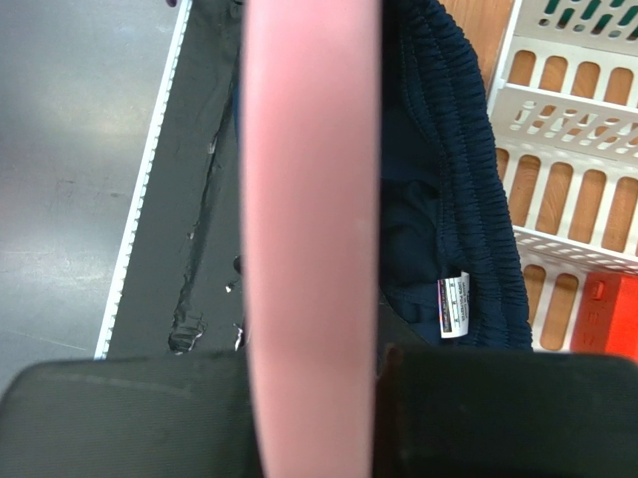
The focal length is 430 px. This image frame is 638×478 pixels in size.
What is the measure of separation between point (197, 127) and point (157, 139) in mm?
39

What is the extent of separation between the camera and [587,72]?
12.25 inches

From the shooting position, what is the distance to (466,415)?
3.1cm

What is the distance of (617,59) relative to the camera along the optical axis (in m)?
0.30

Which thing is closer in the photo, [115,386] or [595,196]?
[115,386]

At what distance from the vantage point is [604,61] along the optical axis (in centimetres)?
30.7

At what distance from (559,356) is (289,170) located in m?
0.03

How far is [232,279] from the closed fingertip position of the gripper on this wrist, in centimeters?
23.3

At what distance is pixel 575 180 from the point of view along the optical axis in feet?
1.00

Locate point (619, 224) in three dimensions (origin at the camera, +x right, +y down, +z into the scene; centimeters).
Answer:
(22.1, -1.1, 29.8)

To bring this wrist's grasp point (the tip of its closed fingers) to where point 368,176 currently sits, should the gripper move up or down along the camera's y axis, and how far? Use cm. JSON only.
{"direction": "up", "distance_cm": 2.4}

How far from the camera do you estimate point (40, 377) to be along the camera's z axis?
36 millimetres

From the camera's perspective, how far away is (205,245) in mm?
374

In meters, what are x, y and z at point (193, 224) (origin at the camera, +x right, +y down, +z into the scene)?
(-0.107, -0.013, 0.377)

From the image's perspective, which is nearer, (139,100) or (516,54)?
(516,54)

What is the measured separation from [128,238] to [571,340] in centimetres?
37.1

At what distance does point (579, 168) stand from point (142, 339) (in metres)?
0.38

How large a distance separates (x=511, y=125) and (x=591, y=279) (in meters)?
0.12

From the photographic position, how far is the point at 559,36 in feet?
1.01

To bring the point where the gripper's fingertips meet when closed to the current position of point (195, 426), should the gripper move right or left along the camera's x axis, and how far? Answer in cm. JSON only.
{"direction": "left", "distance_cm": 1.9}

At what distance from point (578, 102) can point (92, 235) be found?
39.8cm

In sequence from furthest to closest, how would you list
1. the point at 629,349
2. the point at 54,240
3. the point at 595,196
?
the point at 54,240
the point at 595,196
the point at 629,349

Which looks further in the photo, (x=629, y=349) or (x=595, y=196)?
(x=595, y=196)

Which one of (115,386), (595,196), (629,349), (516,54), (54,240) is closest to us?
(115,386)

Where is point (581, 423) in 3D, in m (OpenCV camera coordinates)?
(0.019, 0.014, 0.030)

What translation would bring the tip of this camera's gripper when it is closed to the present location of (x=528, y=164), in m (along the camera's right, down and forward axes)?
(0.150, -0.074, 0.167)

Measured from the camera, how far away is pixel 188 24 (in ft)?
1.29
